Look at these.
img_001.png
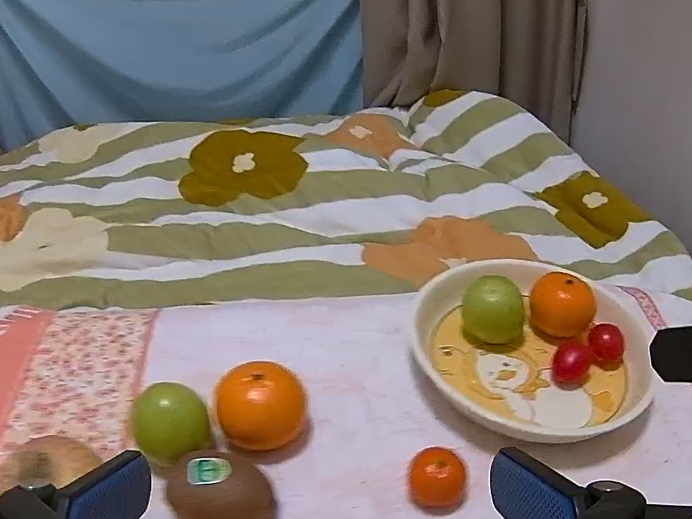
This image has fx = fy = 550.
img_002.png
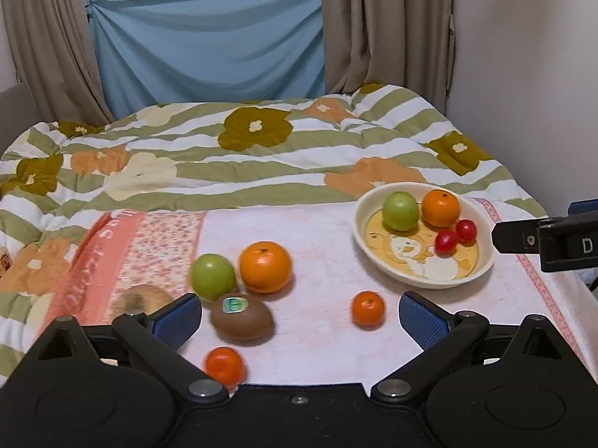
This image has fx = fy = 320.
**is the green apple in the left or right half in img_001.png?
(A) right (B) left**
A

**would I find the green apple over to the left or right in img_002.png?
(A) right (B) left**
A

